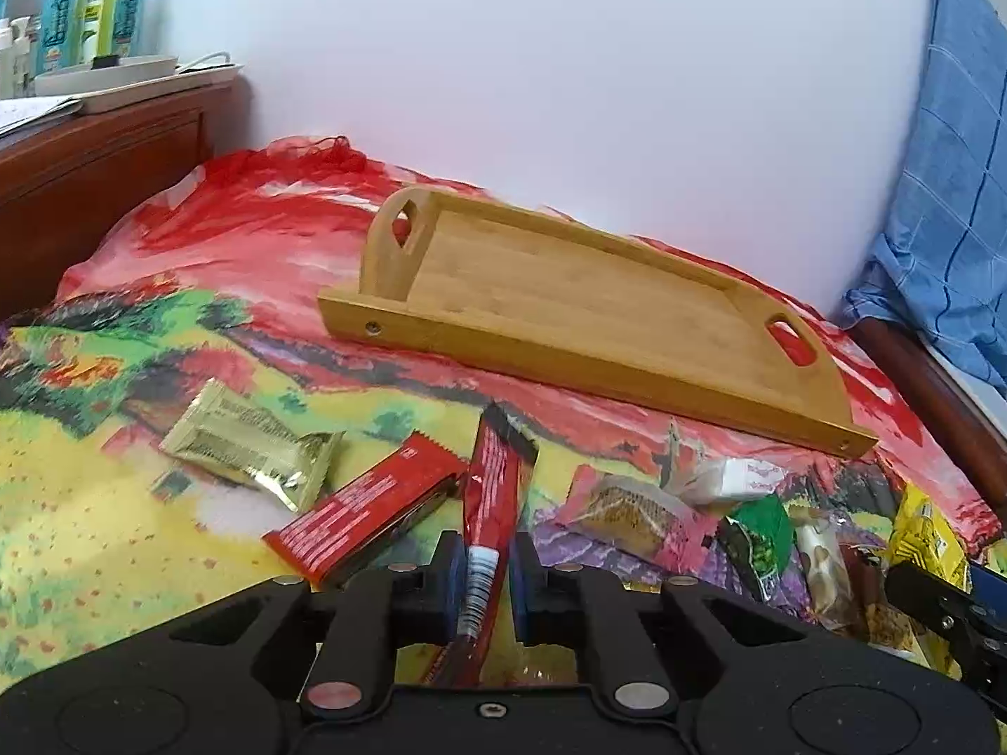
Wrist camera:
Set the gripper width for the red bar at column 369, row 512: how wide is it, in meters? 0.027 m.
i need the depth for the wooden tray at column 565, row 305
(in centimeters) 35.7 cm.
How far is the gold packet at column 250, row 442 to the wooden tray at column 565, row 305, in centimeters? 23.5 cm.
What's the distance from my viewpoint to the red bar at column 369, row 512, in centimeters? 18.0 cm.
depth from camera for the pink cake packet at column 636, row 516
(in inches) 8.0 in.
